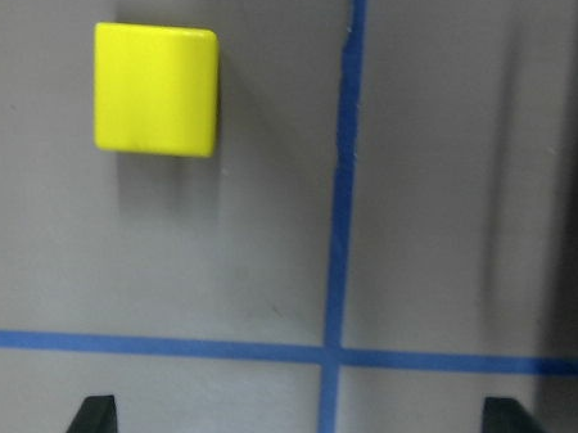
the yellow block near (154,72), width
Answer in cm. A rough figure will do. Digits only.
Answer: 5
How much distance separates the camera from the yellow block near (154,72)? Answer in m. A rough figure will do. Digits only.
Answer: 0.26
